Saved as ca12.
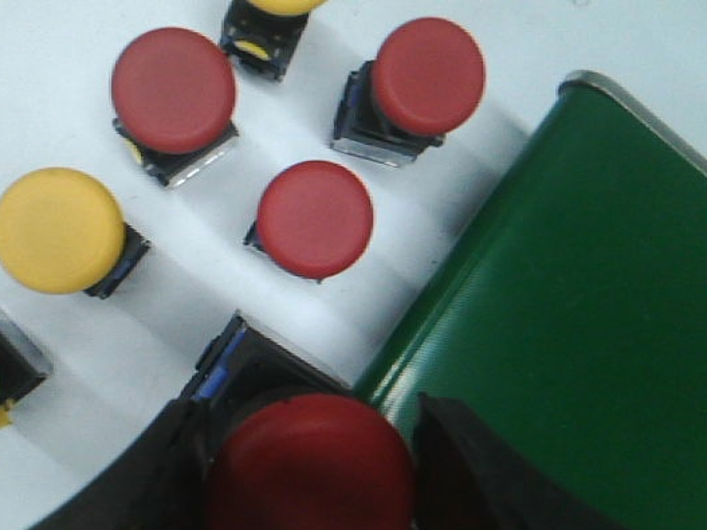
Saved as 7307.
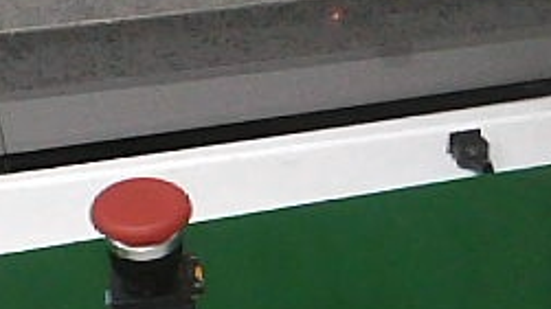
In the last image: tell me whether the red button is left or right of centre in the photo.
Left
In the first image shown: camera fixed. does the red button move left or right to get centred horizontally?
Right
